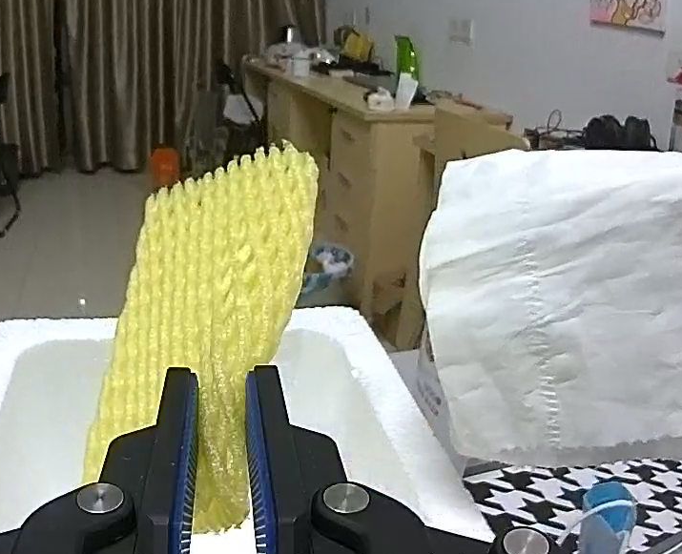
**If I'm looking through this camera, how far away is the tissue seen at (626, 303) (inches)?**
5.2

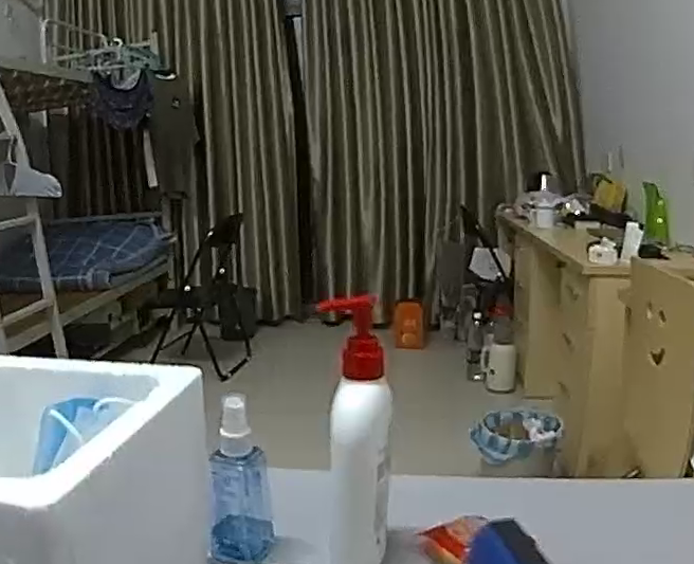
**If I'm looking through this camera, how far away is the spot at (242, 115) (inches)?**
144.9

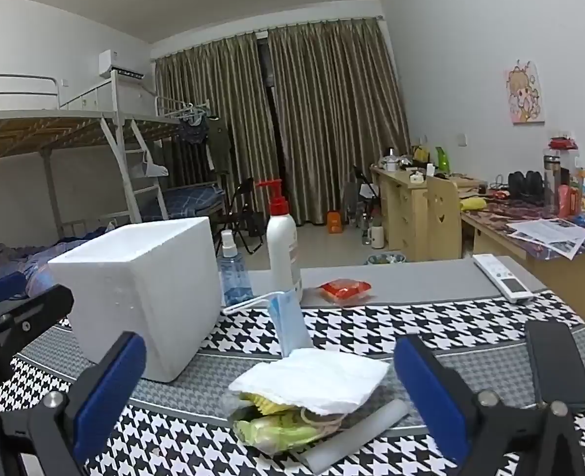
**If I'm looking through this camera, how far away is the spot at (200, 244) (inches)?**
14.9

